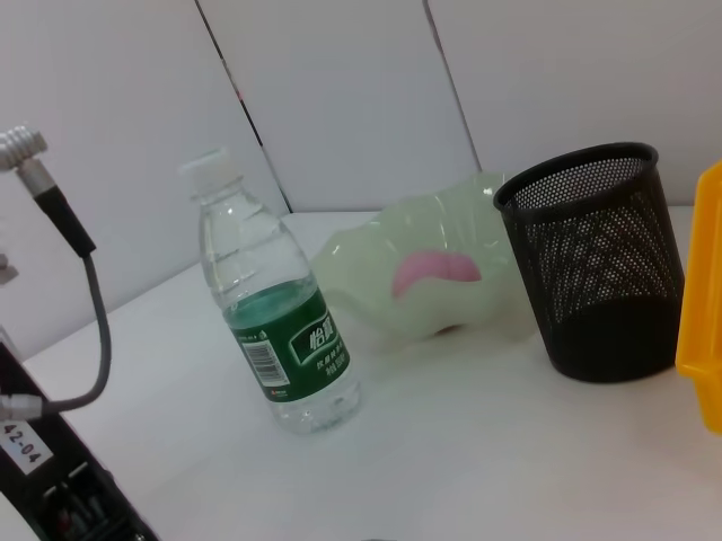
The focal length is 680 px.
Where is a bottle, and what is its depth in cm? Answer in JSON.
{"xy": [260, 276], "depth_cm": 39.0}
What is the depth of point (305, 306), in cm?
40.0
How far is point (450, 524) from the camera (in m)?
0.310
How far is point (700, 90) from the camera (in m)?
0.473
